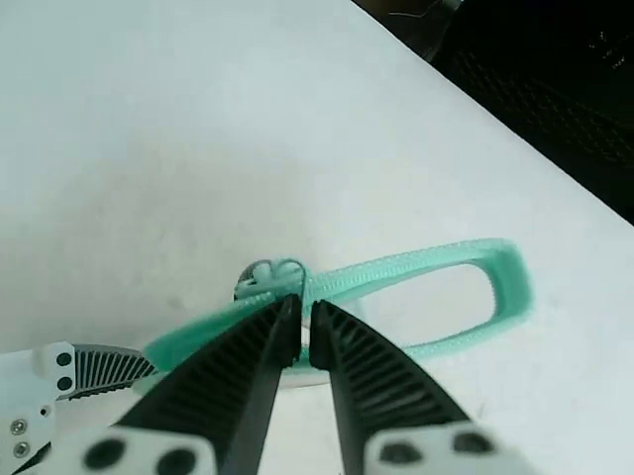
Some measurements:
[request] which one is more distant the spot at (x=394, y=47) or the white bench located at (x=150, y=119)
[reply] spot at (x=394, y=47)
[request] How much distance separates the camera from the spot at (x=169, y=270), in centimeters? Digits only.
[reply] 32.4
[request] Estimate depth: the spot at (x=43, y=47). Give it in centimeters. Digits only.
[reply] 35.4
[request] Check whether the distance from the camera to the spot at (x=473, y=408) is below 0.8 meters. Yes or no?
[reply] Yes
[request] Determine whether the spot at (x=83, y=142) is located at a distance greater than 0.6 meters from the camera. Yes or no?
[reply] No
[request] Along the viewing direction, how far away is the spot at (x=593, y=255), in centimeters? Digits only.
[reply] 39.9
